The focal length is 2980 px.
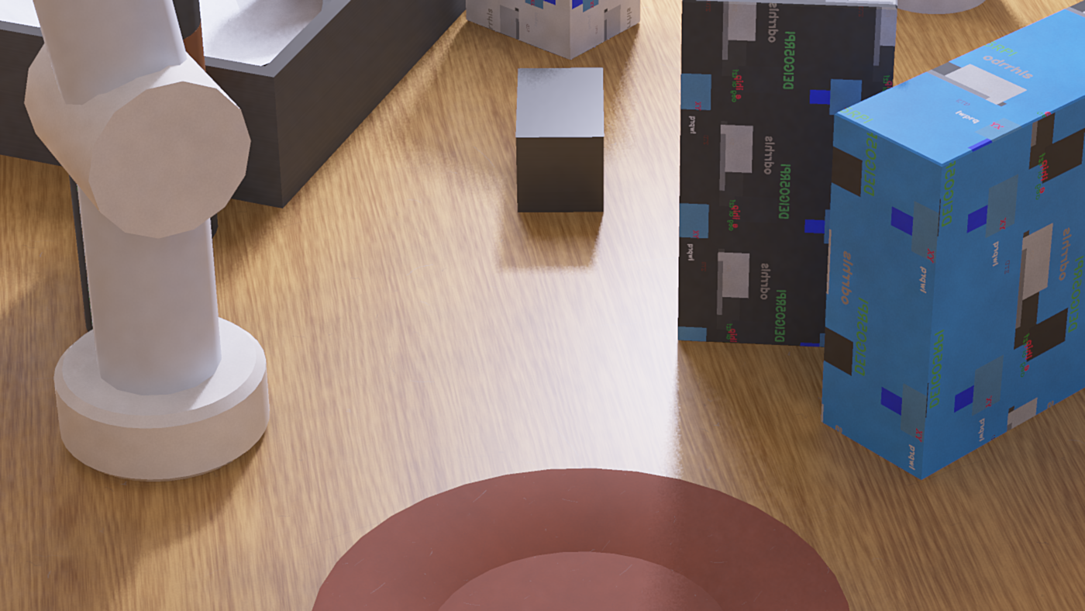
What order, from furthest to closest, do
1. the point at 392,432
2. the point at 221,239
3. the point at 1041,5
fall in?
the point at 1041,5 > the point at 221,239 > the point at 392,432

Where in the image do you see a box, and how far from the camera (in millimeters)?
(766,157), 1342 millimeters

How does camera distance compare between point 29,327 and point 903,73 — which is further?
point 903,73

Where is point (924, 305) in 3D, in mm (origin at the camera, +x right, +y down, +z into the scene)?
(161, 0, 1257)

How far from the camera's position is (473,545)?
1251mm

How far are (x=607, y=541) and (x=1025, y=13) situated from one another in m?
0.562

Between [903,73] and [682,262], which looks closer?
[682,262]

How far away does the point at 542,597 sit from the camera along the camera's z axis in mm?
1228

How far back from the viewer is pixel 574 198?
4.918ft

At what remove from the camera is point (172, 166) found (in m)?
1.235

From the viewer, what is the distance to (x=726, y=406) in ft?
4.437

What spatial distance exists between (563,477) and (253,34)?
44.9cm

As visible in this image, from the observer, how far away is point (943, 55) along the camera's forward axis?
164.4cm

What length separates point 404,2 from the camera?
5.291ft

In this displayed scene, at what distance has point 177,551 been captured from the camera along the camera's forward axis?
1.264 m

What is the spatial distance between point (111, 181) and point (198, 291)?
0.083m

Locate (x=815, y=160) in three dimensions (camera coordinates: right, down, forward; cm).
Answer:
(12.3, -6.5, 134.0)

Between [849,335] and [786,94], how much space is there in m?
0.112
